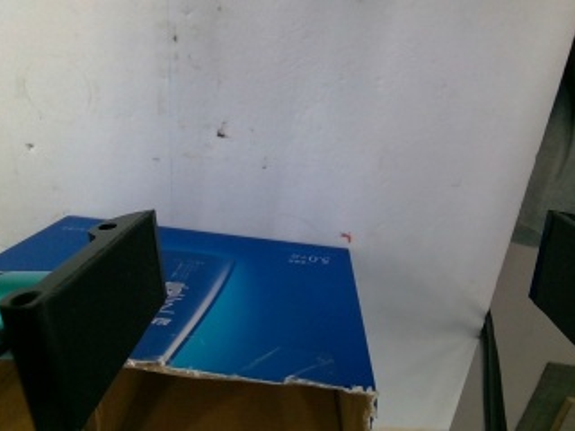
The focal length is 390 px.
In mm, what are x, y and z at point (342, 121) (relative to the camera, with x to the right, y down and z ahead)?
(43, -74, 305)

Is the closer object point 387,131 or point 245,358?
point 245,358

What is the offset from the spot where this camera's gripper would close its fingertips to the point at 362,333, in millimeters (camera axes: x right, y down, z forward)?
(28, 63, 117)

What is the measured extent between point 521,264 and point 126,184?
1061 mm

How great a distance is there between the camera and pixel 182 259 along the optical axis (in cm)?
29.2

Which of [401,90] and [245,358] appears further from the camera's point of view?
[401,90]

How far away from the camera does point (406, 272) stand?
34.8 centimetres

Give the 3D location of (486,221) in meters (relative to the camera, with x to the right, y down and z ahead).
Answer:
(0.173, 0.005, 0.328)

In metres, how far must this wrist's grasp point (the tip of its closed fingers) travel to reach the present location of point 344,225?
0.23

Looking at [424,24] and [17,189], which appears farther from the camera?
[17,189]

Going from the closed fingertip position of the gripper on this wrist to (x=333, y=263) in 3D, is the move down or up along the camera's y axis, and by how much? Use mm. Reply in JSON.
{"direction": "down", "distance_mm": 31}

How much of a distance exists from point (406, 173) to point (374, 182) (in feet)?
0.09

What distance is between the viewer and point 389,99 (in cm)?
29.7

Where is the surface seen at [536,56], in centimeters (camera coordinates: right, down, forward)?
(18.8, -12.0, 28.0)

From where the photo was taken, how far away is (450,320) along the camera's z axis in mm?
364

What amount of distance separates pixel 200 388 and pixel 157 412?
3.4 cm

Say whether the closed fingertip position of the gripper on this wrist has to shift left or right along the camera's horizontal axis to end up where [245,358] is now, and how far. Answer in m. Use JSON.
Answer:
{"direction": "left", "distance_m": 0.039}

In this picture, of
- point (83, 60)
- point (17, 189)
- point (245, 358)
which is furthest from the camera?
point (17, 189)

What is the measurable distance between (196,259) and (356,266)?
141 millimetres

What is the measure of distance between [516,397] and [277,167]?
1.32 m

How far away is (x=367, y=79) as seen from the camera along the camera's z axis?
0.963ft

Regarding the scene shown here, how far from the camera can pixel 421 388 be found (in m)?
0.40

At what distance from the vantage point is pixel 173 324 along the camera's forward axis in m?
0.22

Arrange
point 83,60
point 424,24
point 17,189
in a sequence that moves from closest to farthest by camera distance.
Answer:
point 424,24
point 83,60
point 17,189

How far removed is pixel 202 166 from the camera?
1.061ft

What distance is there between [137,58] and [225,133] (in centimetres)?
8.3

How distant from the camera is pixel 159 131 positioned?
31.6 cm
